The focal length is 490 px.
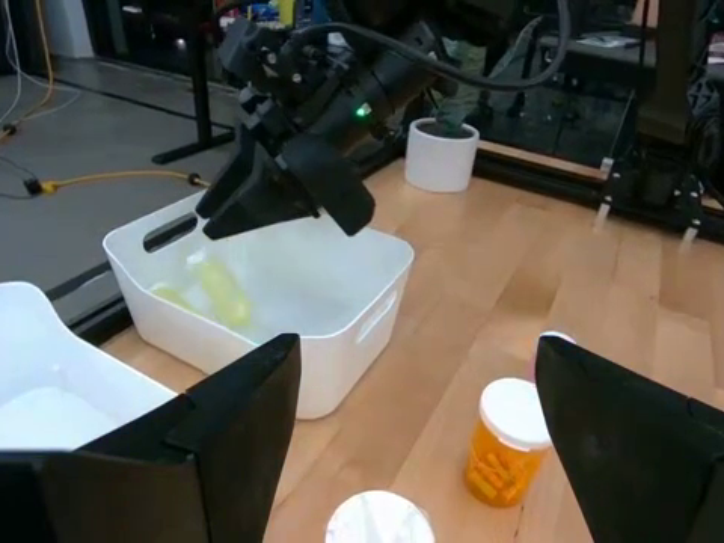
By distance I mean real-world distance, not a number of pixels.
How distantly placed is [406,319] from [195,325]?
0.178 meters

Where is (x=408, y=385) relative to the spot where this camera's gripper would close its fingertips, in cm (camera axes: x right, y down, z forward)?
(2.1, 6.3, 24.7)

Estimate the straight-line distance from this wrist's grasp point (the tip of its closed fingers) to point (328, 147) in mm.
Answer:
201

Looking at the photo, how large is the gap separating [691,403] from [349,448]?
0.849ft

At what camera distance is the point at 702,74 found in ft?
1.748

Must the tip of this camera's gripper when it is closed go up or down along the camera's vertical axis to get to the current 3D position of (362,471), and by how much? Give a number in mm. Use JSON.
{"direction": "down", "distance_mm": 100}

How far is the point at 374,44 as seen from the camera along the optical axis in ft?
0.995

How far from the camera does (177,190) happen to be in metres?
2.557

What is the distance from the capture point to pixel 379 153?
0.723 meters

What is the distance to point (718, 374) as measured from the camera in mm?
393

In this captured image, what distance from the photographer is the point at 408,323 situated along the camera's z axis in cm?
41.5

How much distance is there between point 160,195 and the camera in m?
2.491

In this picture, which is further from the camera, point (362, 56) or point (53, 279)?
point (53, 279)

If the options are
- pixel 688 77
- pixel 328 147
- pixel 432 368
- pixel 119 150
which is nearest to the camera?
pixel 328 147

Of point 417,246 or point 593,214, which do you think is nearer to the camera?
point 417,246

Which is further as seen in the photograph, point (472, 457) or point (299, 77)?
point (299, 77)

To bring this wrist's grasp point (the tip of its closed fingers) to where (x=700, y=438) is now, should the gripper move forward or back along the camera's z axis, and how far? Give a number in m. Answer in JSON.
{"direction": "back", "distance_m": 0.048}

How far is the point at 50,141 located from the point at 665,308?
339.2 cm

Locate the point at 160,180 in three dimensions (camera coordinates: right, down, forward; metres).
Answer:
(-1.076, -0.487, 2.641)

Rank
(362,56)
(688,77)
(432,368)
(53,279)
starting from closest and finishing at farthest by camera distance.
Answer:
(362,56), (432,368), (688,77), (53,279)

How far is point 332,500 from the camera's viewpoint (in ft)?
0.907

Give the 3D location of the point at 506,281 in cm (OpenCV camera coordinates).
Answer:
(14.4, 1.0, 48.5)

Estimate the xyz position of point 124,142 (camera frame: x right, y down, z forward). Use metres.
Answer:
(-1.459, -0.792, 3.035)

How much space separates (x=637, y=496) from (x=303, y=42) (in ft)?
0.953

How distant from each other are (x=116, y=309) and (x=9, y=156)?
3.008 metres

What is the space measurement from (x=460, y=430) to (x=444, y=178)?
397 mm

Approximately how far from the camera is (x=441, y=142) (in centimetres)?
62.0
